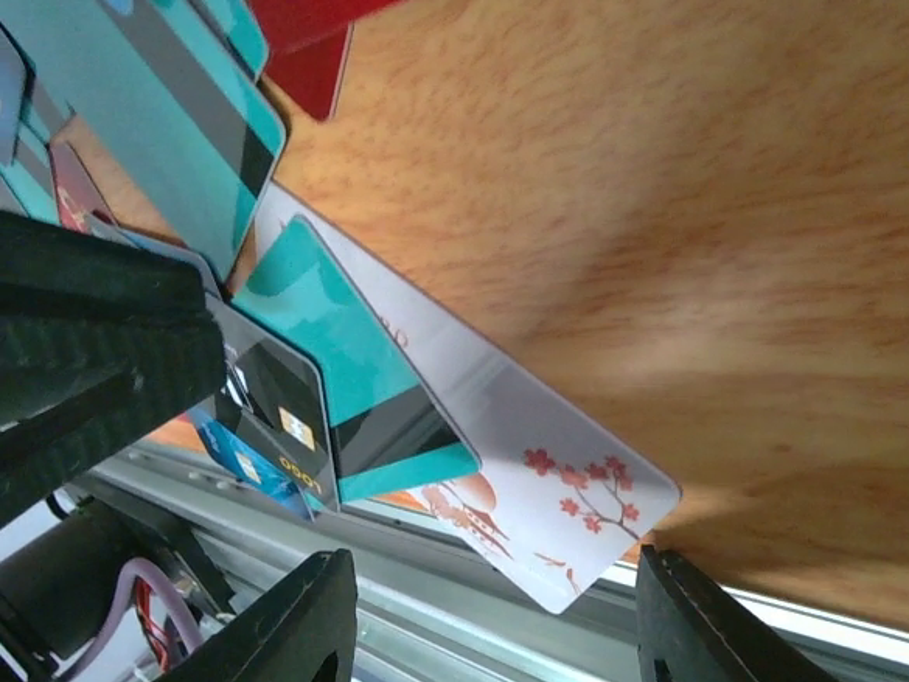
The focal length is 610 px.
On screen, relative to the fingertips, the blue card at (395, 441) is higher.
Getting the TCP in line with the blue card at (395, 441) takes 0.020 m left and 0.006 m up.
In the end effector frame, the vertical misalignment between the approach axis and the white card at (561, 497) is 0.009 m up.
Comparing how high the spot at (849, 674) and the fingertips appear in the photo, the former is lower.
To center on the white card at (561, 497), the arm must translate right.
